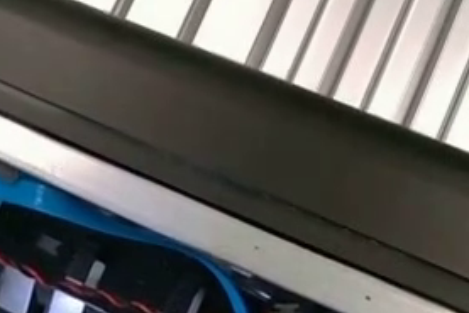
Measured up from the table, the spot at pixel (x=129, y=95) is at 18.2 cm.
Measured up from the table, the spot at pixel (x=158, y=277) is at 11.3 cm.
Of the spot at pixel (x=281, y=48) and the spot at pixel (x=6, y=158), the spot at pixel (x=281, y=48) is lower.
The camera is 34.2 cm above the table.
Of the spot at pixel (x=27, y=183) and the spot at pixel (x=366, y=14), the spot at pixel (x=27, y=183) is higher.
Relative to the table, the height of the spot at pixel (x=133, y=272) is 11.2 cm.
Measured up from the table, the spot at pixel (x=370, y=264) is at 18.1 cm.
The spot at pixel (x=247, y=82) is 17.9 cm above the table.
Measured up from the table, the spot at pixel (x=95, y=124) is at 18.0 cm.
